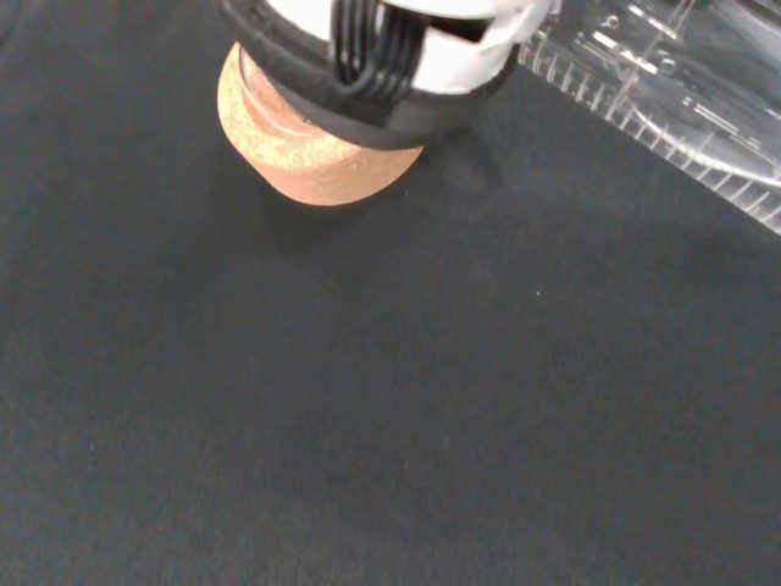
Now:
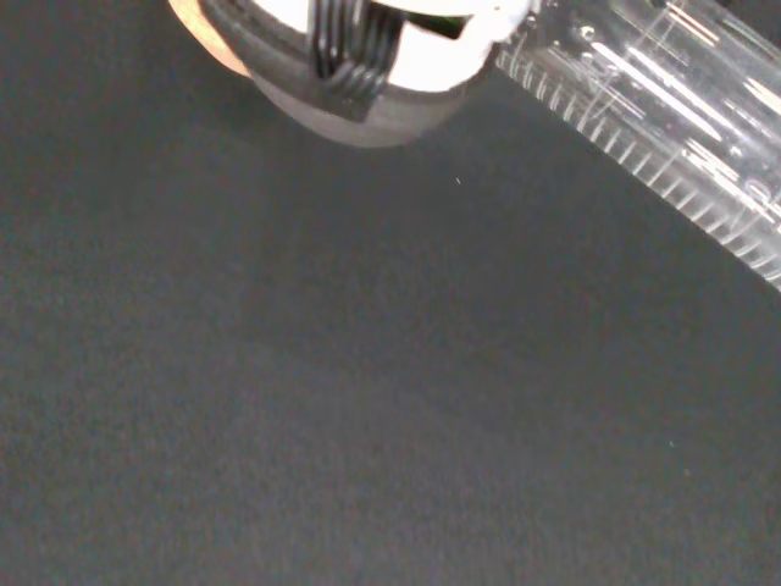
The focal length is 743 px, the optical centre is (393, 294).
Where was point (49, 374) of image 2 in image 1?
[68, 534]
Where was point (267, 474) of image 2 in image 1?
out of view
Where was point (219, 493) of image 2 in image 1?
out of view
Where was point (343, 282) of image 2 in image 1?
[397, 421]
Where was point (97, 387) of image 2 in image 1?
[113, 552]
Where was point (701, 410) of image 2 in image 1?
out of view
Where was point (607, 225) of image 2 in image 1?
[741, 339]
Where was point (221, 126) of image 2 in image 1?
[275, 253]
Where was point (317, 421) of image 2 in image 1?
out of view
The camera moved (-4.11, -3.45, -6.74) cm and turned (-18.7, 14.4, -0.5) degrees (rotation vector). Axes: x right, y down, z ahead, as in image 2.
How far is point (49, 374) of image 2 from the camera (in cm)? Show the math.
In image 1: (68, 534)
Lens distortion: small
Corrected for the turn = (68, 534) rotated by (18.7, -14.4, 0.5) degrees = (-164, 295)
Parallax in x = -164 − 49 = -213 px
Pixels from centre = -164 − 393 = -557 px
Depth = (focal length × move right − pixels from centre × move ahead) / parallax = (743 × (-4.11) − (-557) × (-6.74)) / (-213) = (-3053.73 − 3754.18) / (-213) = -6807.91 / (-213) = 32.0 cm
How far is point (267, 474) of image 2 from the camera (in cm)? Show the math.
In image 1: out of view, so can't triangulate
Depth by eye ≈ 31.5 cm
